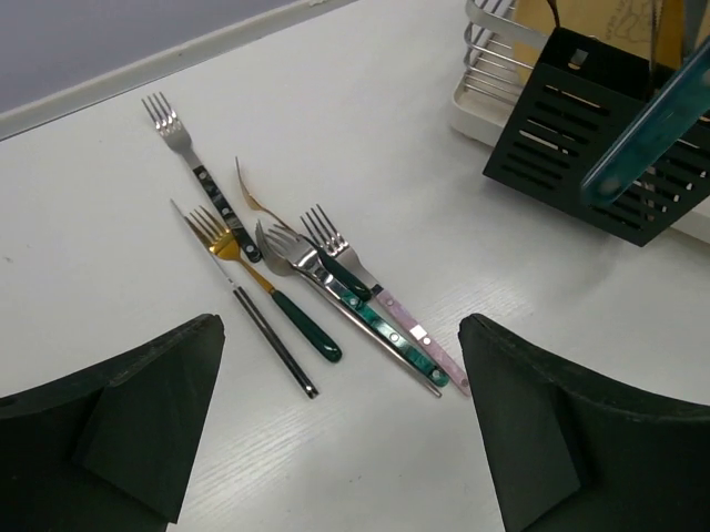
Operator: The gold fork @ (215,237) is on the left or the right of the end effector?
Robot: Left.
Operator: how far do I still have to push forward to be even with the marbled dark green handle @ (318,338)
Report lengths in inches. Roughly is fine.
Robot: 4in.
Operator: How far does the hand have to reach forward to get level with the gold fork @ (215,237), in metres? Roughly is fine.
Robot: 0.19m.
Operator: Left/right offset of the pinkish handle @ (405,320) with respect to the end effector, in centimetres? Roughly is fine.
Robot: 5cm to the right.
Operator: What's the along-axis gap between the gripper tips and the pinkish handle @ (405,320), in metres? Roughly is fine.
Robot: 0.12m.
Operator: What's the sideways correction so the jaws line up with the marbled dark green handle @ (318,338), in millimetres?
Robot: 27mm to the left.
